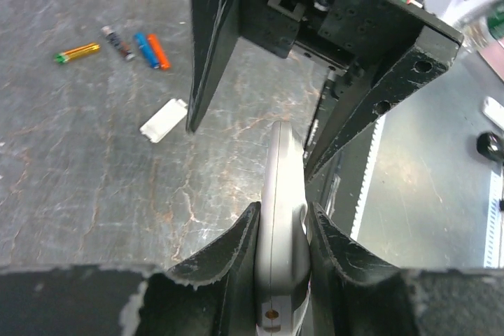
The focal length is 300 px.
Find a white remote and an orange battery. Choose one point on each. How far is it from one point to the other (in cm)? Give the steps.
White remote: pixel (498, 115), depth ≈ 70.5 cm
Orange battery: pixel (152, 38), depth ≈ 35.4 cm
Difference in the image plane ≈ 65.5 cm
Depth difference = 70.5 - 35.4 = 35.1 cm
Straight-line distance = √(difference in the image plane² + depth difference²) = √(65.5² + 35.1²) = 74.3 cm
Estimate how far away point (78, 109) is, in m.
0.313
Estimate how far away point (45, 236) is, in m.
0.284
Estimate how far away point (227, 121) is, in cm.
39.3
